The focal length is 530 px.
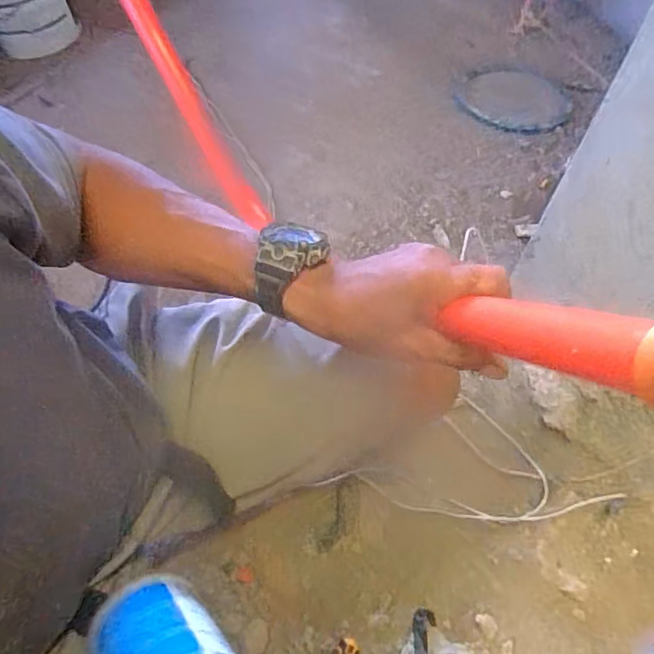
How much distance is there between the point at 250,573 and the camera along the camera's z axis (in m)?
0.764

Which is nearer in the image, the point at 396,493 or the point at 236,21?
the point at 396,493

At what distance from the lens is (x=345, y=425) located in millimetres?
560

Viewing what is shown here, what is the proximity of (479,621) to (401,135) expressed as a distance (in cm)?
105.7

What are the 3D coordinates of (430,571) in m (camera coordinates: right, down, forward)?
(0.145, 0.345, 0.767)

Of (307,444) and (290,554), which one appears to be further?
(290,554)

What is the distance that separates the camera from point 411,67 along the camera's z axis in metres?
1.465

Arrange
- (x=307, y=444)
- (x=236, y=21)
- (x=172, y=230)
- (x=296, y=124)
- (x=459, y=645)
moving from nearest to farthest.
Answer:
(x=172, y=230) → (x=307, y=444) → (x=459, y=645) → (x=296, y=124) → (x=236, y=21)

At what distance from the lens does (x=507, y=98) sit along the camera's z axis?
1.391 meters

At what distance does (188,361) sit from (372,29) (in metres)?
1.401

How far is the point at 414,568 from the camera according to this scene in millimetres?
770

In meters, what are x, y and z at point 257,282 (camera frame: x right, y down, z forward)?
(-0.050, -0.032, 0.379)

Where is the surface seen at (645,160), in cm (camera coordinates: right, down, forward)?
(35.7, -18.8, 59.9)

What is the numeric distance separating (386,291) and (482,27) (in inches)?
67.99

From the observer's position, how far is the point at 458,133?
1322mm

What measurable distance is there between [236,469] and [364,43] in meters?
1.382

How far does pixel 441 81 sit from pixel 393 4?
453 mm

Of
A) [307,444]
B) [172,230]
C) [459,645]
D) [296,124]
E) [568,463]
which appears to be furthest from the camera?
[296,124]

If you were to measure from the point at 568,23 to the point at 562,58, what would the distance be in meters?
0.138

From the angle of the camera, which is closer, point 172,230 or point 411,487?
point 172,230

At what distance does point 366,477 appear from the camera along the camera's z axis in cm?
78.0

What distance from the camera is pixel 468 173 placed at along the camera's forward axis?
122.7 cm

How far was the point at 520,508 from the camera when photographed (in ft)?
2.583
